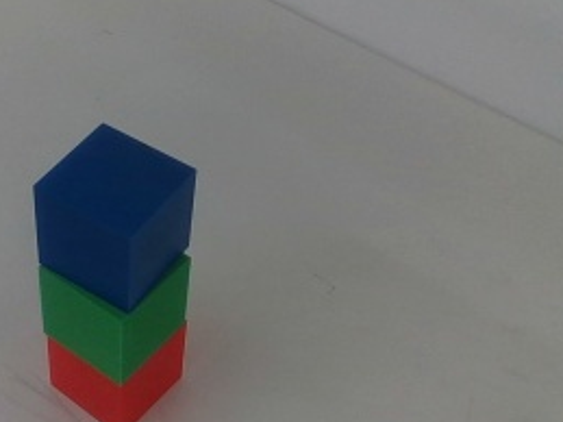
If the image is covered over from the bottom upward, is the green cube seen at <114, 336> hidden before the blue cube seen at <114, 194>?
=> Yes.
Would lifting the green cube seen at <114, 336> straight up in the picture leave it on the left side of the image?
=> Yes.
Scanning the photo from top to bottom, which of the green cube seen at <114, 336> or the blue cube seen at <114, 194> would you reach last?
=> The green cube.
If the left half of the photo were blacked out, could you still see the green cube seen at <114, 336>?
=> No.
